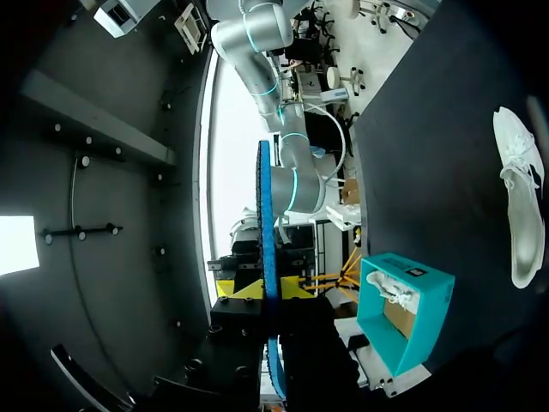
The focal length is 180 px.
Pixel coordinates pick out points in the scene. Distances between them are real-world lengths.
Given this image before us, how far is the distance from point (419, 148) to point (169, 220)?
3.41 meters

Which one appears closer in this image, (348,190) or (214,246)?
(348,190)

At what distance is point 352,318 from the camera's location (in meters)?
2.33

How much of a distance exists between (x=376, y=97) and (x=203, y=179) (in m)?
2.87

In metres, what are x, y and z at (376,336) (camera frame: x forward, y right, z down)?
(0.473, 0.386, 0.469)

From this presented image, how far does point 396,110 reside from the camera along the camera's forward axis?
45.2cm

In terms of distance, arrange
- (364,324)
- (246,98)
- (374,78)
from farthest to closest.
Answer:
1. (246,98)
2. (374,78)
3. (364,324)

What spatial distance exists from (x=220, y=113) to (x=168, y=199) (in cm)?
199.0

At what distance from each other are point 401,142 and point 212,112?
3.72 meters

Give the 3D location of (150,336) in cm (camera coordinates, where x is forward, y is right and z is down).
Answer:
(183.1, -192.7, 199.3)

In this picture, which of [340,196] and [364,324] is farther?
[340,196]

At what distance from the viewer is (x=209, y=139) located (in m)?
3.18

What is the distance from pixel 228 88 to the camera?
323.5 cm

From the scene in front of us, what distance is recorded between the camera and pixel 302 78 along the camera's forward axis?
2.70 metres

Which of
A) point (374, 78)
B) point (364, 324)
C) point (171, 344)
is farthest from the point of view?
point (171, 344)

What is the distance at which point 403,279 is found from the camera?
349 millimetres

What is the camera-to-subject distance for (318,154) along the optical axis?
88.74 inches

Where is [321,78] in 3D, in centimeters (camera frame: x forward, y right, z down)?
(287.0, 98.2, -267.3)

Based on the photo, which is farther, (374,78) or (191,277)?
(191,277)

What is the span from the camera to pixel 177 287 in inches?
112.51

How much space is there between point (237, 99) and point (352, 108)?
7.582 ft

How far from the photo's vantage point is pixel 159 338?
79.98 inches

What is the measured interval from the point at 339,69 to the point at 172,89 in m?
3.38
